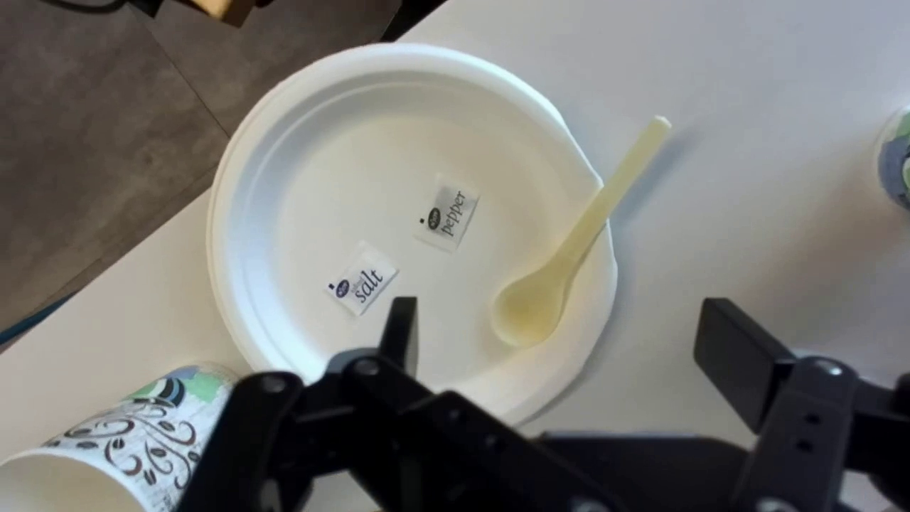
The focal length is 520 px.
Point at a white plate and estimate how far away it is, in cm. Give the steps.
Location: (342, 156)
Edges: (214, 182), (617, 264)
Size in the image = √((617 - 214)² + (264 - 182)²) = 411 px
True size ≈ 21.9 cm
Distance from the camera = focal length · true size / size in the image = 520 · 21.9 / 411 = 27.7 cm
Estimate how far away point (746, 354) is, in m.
0.13
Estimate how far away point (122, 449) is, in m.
0.24
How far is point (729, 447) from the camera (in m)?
0.09
